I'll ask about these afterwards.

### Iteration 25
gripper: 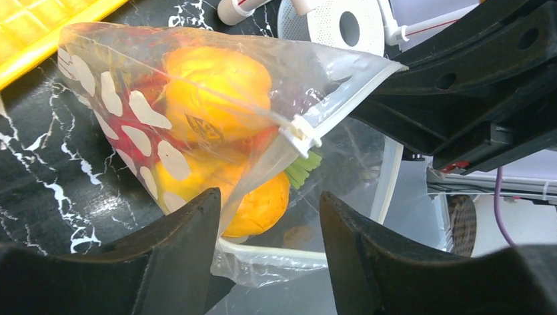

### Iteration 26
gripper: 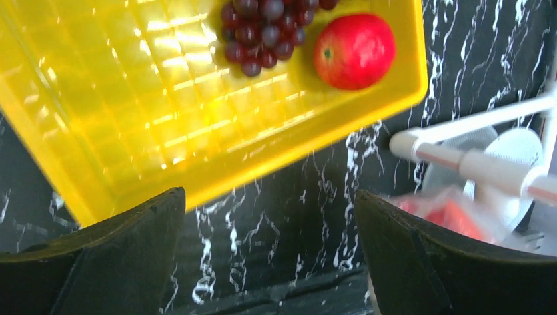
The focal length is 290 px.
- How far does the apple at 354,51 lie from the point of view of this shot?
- 26.8 centimeters.
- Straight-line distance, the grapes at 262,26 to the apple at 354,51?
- 8.7 centimeters.
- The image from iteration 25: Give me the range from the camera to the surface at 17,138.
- 25.7 centimeters.
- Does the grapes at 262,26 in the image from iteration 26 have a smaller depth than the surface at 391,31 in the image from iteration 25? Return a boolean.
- True
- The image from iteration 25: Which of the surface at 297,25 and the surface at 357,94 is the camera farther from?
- The surface at 297,25.
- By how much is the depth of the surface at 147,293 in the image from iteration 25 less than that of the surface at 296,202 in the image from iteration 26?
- 31.3 centimeters.
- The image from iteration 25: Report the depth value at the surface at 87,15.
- 23.8 centimeters.
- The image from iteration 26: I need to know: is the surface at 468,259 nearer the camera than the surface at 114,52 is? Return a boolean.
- True
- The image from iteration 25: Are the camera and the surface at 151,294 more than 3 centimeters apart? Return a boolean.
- True
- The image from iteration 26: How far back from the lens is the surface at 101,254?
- 7.5 centimeters.
